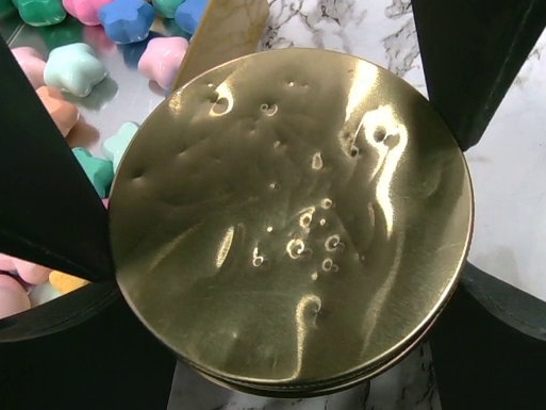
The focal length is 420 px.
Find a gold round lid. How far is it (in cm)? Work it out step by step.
Pixel: (293, 202)
Edge pixels: (167, 345), (418, 93)
Size in pixels = √((418 - 167)² + (345 - 93)²) = 356 px
Real size ≈ 7.8 cm
Depth = focal length · real size / size in pixels = 420 · 7.8 / 356 = 9.2 cm
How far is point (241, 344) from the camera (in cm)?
7.8
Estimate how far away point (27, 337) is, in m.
0.064
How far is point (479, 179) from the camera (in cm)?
16.7
